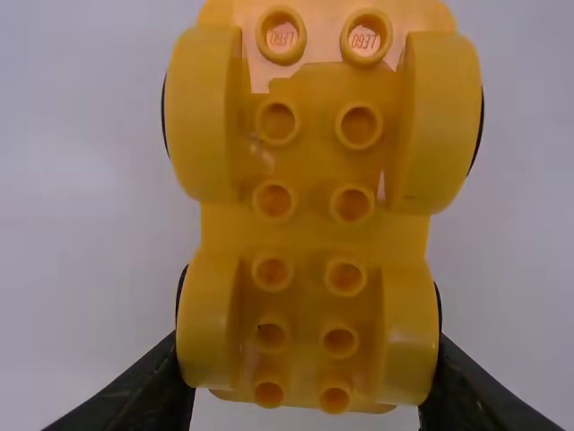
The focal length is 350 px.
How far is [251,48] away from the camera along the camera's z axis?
0.234 feet

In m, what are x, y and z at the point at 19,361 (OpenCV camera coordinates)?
(-0.119, 0.062, 0.150)

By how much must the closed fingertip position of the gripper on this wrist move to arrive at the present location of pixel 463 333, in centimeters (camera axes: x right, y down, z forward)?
(6.3, 0.9, 3.7)

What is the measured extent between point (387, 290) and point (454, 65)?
4.5cm

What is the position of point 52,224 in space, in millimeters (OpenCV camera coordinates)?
(-96, 2, 137)

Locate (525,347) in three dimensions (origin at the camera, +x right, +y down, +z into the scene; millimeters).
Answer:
(87, 49, 130)

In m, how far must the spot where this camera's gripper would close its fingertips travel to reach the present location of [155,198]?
0.077

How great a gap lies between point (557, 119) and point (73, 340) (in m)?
0.201

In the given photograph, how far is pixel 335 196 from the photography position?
0.072 meters

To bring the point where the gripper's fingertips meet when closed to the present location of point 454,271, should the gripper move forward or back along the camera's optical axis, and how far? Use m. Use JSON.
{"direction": "forward", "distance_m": 0.032}

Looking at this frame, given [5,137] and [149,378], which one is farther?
[5,137]

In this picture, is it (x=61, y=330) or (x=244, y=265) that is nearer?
(x=244, y=265)

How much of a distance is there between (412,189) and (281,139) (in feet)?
0.090

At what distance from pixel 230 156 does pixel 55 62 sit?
0.104m

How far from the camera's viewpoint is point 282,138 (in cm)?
7.1

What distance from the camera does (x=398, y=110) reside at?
69mm

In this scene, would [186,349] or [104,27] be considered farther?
[104,27]

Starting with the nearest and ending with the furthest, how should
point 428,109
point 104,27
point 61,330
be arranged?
1. point 428,109
2. point 104,27
3. point 61,330

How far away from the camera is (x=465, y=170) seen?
0.065m

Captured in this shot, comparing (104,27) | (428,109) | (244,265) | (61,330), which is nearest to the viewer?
(428,109)

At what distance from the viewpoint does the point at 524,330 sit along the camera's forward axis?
0.424 ft

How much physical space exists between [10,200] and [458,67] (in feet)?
0.529

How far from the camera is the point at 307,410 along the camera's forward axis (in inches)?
5.56

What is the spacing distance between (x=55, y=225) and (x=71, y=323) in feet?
0.137

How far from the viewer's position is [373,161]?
73 mm

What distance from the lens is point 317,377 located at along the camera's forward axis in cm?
6.5

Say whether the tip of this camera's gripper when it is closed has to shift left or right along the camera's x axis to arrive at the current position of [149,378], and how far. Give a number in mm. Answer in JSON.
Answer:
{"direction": "left", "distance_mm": 28}
